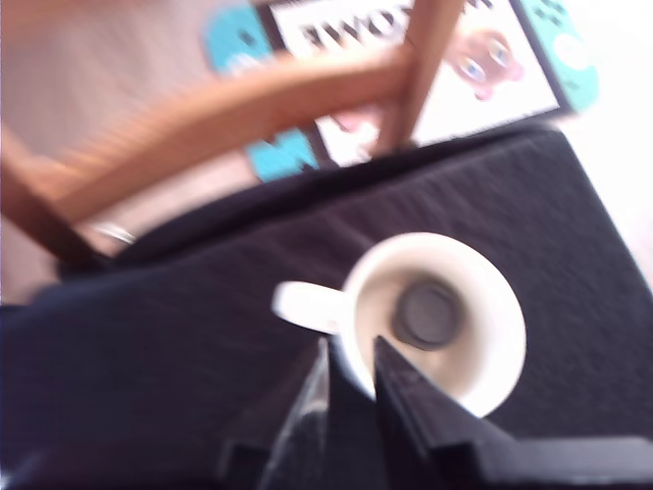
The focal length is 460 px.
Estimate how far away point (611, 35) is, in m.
1.15
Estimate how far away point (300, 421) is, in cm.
9.1
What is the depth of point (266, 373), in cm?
26.7
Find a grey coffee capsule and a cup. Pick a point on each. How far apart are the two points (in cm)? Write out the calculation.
Grey coffee capsule: pixel (428, 313), depth: about 23.6 cm
Cup: pixel (507, 342), depth: about 21.0 cm
Gap across the image: about 3.2 cm
Depth gap = 23.6 - 21.0 = 2.6 cm
Distance = sqrt(gap across the image^2 + depth gap^2) = sqrt(3.2^2 + 2.6^2) = 4.1 cm
